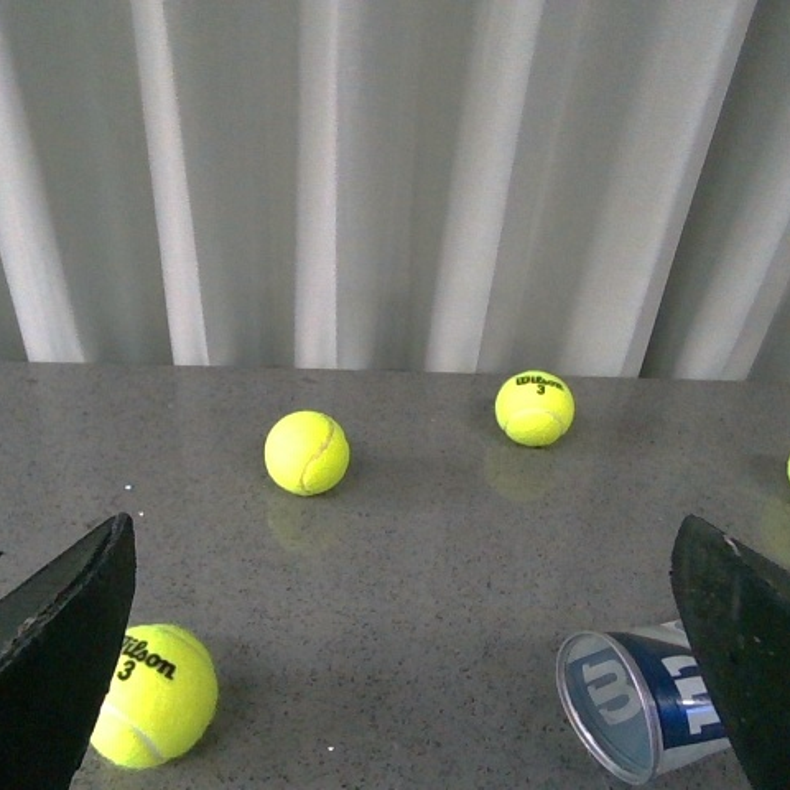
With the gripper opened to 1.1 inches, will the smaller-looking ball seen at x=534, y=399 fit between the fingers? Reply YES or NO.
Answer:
NO
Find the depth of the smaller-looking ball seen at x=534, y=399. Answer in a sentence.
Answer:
The depth of the smaller-looking ball seen at x=534, y=399 is 22.5 inches.
